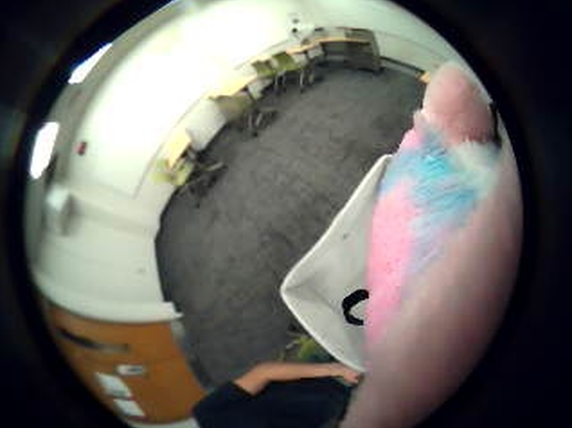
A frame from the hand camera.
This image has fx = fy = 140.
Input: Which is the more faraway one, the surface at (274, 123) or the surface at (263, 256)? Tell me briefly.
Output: the surface at (274, 123)
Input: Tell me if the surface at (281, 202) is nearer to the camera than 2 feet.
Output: Nope.
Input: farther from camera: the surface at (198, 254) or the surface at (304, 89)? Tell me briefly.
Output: It's the surface at (304, 89).
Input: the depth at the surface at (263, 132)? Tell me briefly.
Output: Roughly 6.3 feet from the viewpoint.
